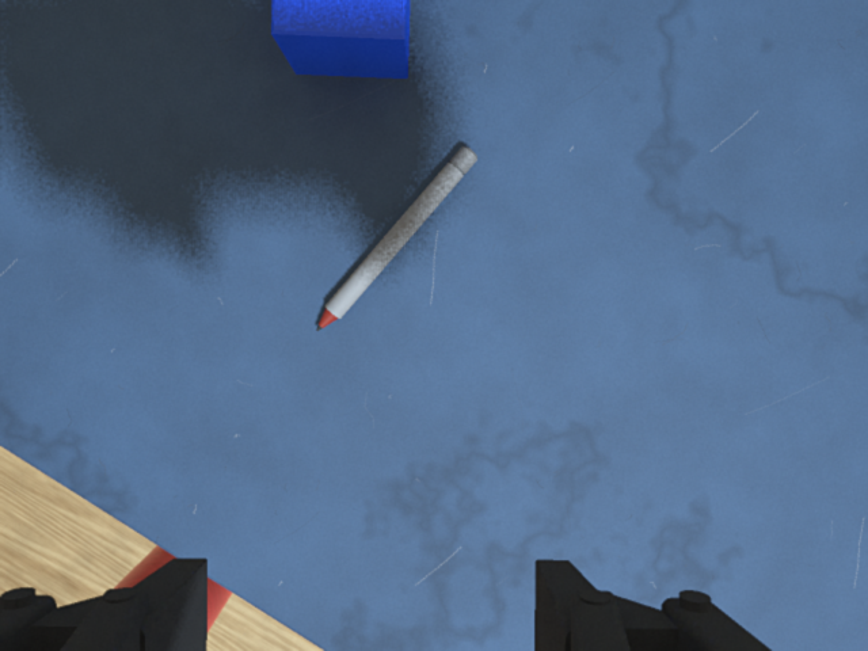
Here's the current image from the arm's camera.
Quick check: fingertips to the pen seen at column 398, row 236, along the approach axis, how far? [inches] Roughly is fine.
About 5in along the axis.

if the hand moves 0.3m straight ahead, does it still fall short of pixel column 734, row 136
no

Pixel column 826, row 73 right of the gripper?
yes

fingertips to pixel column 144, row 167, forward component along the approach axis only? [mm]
About 144mm along the axis.

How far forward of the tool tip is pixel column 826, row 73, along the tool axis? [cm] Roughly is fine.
Pixel column 826, row 73 is 14cm ahead.

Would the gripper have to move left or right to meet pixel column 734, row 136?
I'd say right.

